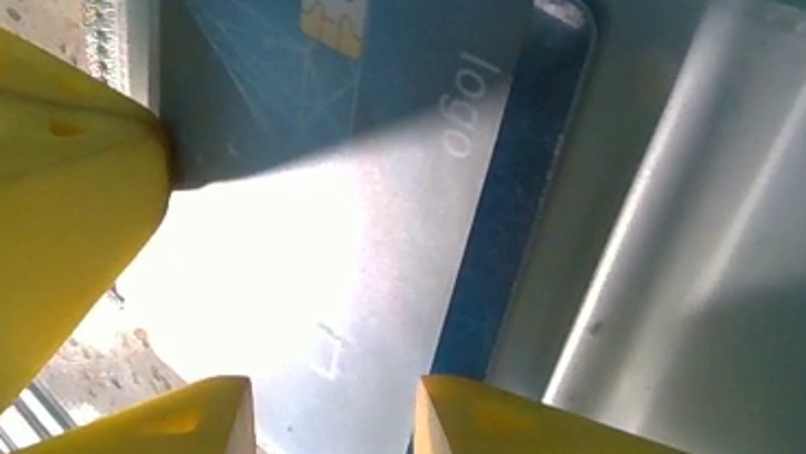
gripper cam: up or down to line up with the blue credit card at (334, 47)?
Up

